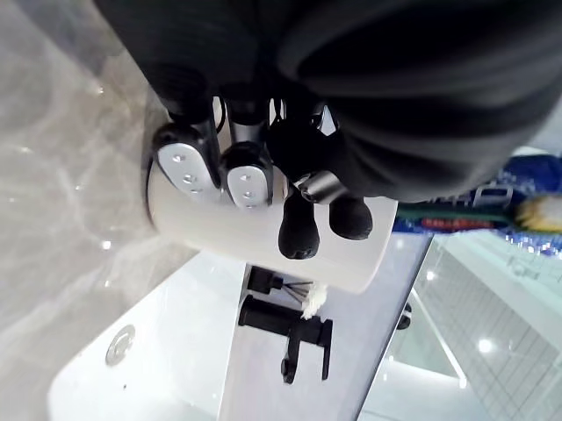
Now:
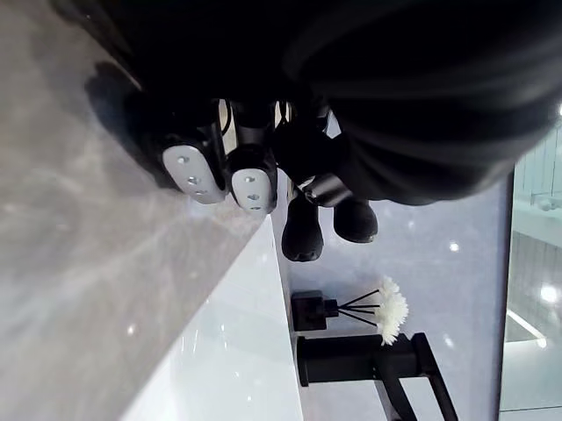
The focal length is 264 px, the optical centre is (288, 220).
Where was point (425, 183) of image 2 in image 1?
on the gripper
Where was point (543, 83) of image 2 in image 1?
on the gripper
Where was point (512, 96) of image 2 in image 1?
on the gripper
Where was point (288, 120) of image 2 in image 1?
on the gripper
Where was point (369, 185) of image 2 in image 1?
on the gripper
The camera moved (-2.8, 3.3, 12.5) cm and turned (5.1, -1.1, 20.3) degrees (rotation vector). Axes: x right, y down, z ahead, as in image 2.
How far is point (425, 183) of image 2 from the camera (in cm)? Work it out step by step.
Same point in image 1: it moves with the camera, so can't triangulate
Depth by eye ~ 6.0 cm
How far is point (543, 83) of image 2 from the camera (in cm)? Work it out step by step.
Same point in image 1: it moves with the camera, so can't triangulate
Depth by eye ~ 4.1 cm
